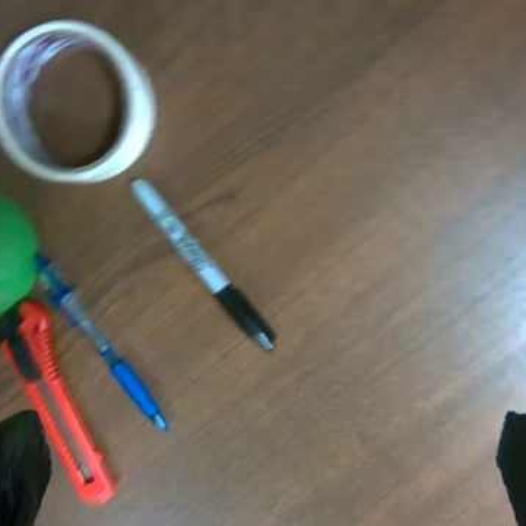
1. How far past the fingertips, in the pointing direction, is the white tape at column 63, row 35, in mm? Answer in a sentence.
To be level with the white tape at column 63, row 35, the gripper must still advance 237 millimetres.
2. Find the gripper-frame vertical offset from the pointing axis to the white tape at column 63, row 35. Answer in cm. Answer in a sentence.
The gripper's vertical error to the white tape at column 63, row 35, expressed in its own frame, is 8 centimetres up.
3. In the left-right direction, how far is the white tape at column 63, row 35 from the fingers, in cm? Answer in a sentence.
The lateral shift required before the jaws line up with the white tape at column 63, row 35 is 13 centimetres left.
